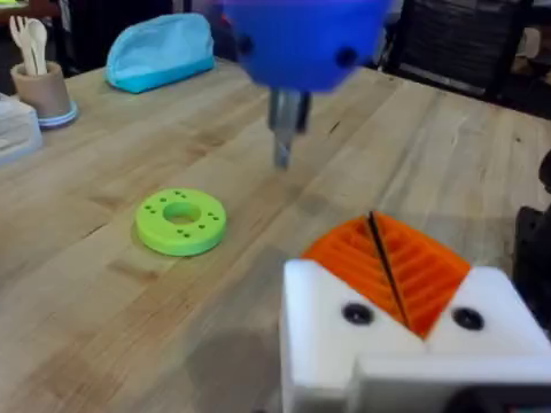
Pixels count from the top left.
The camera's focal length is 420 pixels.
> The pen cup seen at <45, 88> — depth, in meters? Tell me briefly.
Approximately 0.520 m.
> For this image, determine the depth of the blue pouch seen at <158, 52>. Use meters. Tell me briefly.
The blue pouch seen at <158, 52> sits about 0.688 m away.
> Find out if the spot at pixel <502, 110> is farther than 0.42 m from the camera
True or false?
true
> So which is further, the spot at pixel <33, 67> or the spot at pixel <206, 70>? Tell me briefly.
The spot at pixel <206, 70> sits farther back.
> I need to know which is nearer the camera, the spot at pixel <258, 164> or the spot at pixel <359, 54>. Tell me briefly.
The spot at pixel <359, 54> is closer.
